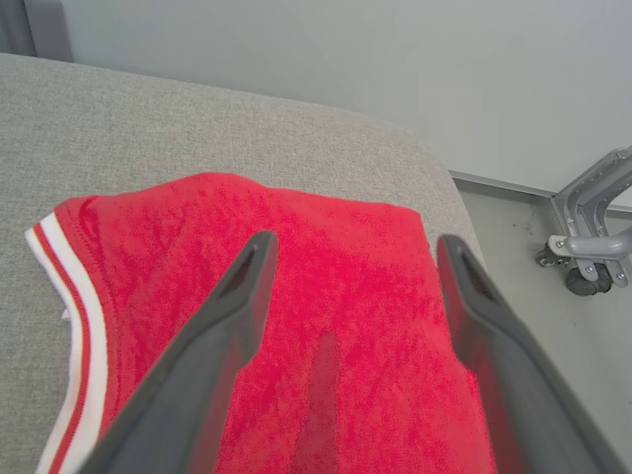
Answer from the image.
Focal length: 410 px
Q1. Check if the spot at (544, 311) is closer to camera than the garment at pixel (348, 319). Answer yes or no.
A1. no

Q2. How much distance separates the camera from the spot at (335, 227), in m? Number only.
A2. 0.222

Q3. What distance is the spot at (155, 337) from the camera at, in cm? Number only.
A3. 17.2

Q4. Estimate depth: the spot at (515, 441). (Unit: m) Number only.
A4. 0.062

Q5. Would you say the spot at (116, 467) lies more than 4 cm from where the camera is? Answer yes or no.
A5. yes

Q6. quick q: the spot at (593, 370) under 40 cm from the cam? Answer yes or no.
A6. no

